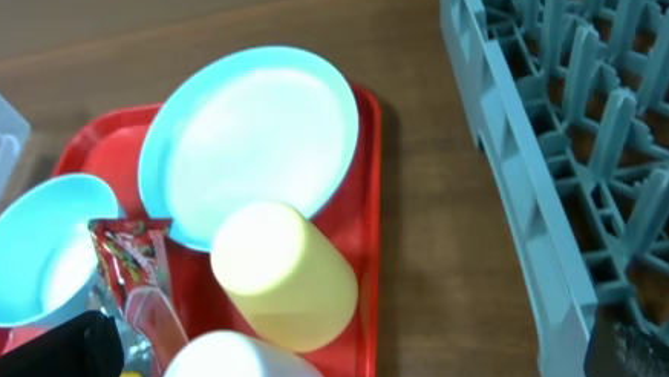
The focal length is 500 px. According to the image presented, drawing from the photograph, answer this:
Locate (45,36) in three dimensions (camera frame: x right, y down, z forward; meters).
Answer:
(-0.343, -0.181, 0.584)

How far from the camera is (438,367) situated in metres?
0.296

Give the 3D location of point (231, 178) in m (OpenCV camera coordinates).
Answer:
(-0.082, -0.009, 0.400)

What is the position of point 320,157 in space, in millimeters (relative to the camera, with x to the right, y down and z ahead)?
(-10, -25, 383)

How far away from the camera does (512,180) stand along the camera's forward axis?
0.907ft

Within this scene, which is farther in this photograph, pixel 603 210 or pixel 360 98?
pixel 360 98

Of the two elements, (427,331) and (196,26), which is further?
(196,26)

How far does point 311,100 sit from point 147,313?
0.203 m

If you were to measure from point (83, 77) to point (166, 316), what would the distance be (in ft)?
1.170

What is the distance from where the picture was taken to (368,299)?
0.312 m

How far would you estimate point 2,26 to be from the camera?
575 millimetres

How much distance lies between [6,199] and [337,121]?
0.324 m

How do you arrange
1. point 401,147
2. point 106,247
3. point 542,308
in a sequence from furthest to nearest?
1. point 401,147
2. point 106,247
3. point 542,308

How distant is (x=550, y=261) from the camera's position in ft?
0.788

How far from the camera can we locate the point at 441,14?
0.417 meters

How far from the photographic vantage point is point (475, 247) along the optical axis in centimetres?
32.7

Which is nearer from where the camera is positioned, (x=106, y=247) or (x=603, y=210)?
(x=603, y=210)

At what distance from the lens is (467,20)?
0.335m

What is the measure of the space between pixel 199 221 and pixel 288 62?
152 millimetres

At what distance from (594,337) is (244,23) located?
0.497 meters

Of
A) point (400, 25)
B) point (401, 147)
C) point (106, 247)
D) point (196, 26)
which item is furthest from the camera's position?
point (196, 26)

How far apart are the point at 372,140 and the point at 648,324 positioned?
0.687 feet

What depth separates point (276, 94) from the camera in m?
0.424
